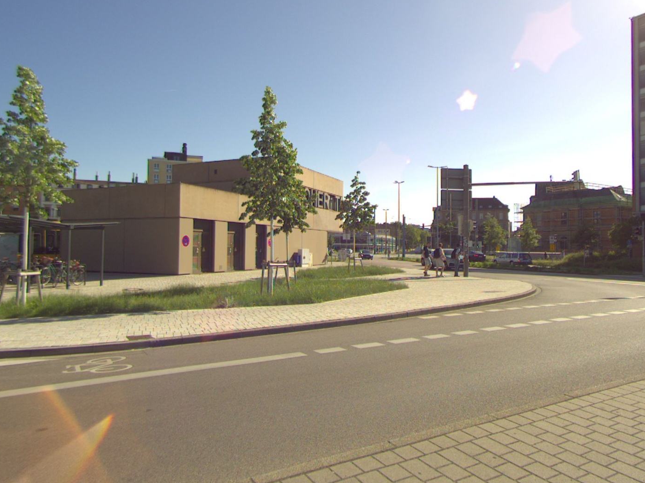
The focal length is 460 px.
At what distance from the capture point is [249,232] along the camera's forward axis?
29189mm

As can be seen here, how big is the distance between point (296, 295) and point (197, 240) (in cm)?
1428

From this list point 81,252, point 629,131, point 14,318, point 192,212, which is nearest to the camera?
point 14,318

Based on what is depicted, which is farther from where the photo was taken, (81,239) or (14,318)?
(81,239)

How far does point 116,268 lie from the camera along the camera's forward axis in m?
25.1

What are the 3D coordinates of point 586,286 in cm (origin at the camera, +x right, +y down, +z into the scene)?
(981, 160, 1696)

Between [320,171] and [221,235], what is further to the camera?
[320,171]

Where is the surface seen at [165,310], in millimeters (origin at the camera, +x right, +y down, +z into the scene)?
(-3534, 1499, 10293)

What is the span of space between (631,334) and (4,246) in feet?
88.6

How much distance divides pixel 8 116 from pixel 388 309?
34.1 ft

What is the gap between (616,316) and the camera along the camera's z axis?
9400 millimetres

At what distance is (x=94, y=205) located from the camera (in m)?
25.7

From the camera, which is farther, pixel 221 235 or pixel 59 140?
pixel 221 235

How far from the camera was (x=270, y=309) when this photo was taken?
1017 centimetres

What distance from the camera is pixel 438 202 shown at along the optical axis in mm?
26382

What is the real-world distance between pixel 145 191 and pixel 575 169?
2563 cm

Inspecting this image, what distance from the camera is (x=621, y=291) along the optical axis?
14.7 m

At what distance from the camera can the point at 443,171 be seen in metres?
26.4

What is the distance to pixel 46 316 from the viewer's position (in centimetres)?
956

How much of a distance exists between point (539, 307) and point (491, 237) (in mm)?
69246

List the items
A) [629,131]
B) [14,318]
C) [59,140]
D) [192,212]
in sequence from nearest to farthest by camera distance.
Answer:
1. [14,318]
2. [59,140]
3. [192,212]
4. [629,131]

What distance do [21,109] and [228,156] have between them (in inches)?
861

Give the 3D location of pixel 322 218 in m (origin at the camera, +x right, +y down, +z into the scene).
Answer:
(-0.03, -1.95, 39.42)
